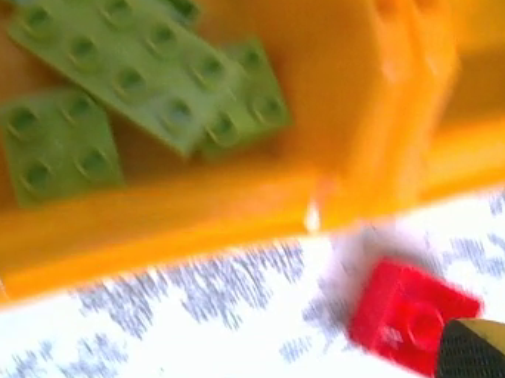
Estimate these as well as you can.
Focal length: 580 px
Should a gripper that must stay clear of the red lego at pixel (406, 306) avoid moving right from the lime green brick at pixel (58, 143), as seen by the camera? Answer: Yes.
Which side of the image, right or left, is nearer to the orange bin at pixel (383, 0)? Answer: Right.
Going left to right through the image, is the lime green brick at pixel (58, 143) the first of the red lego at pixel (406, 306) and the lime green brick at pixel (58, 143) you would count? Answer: Yes.
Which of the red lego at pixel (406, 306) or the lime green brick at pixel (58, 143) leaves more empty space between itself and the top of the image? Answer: The red lego.
